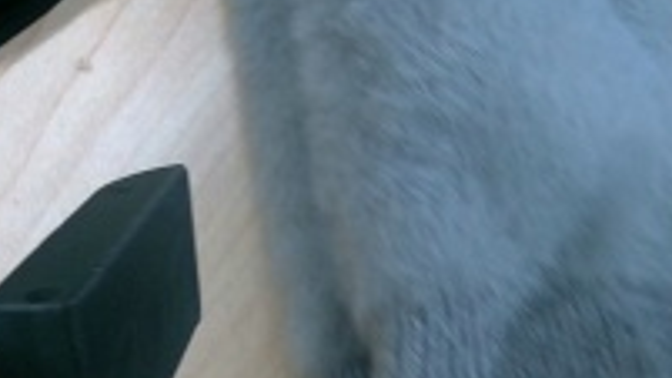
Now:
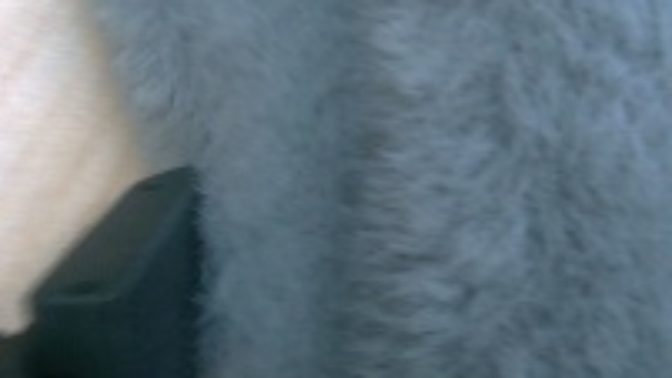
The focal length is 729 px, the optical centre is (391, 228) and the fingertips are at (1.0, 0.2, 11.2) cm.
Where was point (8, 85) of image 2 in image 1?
[193, 78]
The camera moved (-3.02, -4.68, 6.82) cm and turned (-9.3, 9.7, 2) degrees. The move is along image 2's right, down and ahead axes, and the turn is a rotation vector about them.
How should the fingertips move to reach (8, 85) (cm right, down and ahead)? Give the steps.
Same point in image 1: (193, 78)
Lens distortion: small
Without the rotation = (193, 78) rotated by (9.3, -9.7, -2) degrees = (30, -55)
Shift in y = -55 - 85 = -140 px
Pixels from centre = -55 - 228 = -283 px
Depth = (focal length × move down - pixels from centre × move ahead) / shift = (729 × (-4.68) - (-283) × 6.82) / (-140) = (-3411.72 - (-1930.06)) / (-140) = -1481.66 / (-140) = 10.6 cm
Right of the camera = (x - centre x) × depth / focal length = (8 - 391) × 10.6 / 729 = -5.6 cm
Down from the camera = (y - centre y) × depth / focal length = (85 - 228) × 10.6 / 729 = -2.1 cm
Offset = (right, down, depth) - fingertips = (-5.6, -2.1, 10.6) - (1.0, 0.2, 11.2) = (-6.6, -2.3, -0.6) cm
Is that point where the fingertips would close? no
